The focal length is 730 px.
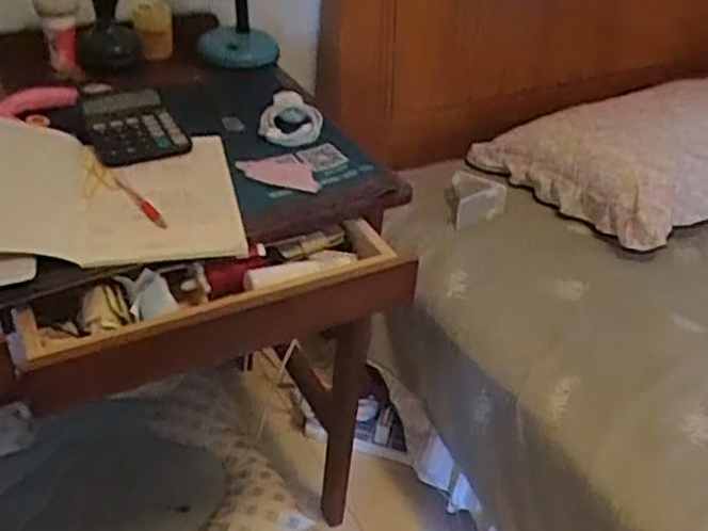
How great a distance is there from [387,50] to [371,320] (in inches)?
21.60

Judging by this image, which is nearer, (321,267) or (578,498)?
(321,267)

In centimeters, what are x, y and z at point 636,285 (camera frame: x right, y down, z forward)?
(45.1, 3.2, 117.0)

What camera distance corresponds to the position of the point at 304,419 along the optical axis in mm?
1412

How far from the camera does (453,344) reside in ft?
3.530

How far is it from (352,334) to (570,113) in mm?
532

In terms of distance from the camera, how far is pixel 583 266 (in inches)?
46.48

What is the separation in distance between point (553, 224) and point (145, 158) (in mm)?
738

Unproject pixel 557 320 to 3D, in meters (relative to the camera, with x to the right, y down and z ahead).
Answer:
(0.311, 0.084, 1.119)

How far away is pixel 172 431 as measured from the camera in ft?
4.537

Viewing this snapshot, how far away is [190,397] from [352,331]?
0.362 m

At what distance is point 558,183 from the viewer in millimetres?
1269

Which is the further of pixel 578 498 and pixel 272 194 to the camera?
pixel 578 498

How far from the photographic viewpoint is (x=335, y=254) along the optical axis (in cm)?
85.7

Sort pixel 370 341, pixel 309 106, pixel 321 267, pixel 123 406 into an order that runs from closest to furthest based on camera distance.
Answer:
pixel 321 267, pixel 309 106, pixel 370 341, pixel 123 406

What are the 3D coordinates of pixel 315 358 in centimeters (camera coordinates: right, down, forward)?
(-6.8, 16.3, 127.8)

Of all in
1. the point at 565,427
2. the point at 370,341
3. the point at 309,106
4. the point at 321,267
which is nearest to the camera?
the point at 321,267

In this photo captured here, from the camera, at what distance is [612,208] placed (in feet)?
4.088

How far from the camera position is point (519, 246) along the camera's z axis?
1254mm

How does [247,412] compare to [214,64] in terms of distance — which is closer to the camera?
[214,64]

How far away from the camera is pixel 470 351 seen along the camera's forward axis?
1.068 m

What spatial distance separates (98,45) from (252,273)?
453mm

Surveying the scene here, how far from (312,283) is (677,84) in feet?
2.954
